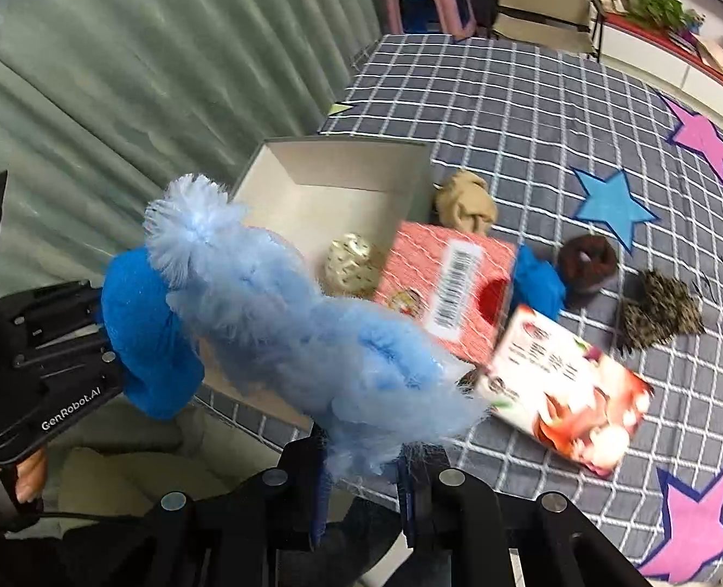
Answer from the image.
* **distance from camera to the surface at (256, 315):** 8.5 centimetres
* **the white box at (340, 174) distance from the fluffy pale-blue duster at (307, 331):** 34.5 centimetres
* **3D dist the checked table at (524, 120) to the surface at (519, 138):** 4.0 centimetres
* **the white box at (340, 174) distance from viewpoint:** 39.3 centimetres
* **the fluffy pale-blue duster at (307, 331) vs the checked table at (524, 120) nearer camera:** the fluffy pale-blue duster
